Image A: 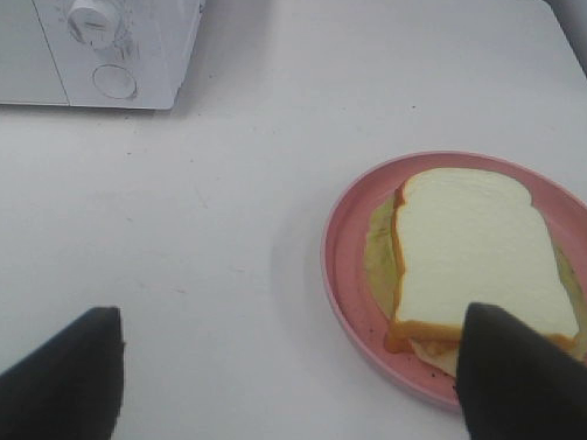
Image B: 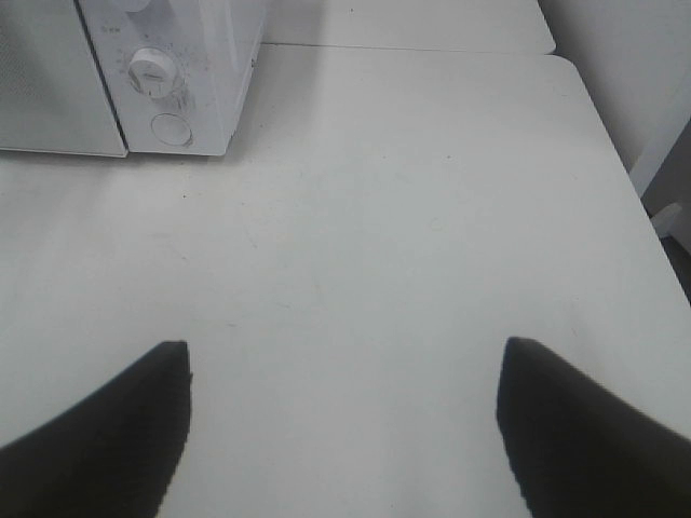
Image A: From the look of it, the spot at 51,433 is 0.088 meters from the camera.
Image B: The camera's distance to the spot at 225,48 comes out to 0.497 meters.
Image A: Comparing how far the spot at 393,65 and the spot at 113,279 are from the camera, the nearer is the spot at 113,279.
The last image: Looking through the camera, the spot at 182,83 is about 0.463 meters away.
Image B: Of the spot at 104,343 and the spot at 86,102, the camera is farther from the spot at 86,102.
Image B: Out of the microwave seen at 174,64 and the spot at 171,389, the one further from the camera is the microwave seen at 174,64.
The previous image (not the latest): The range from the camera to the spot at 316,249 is 0.441 meters.
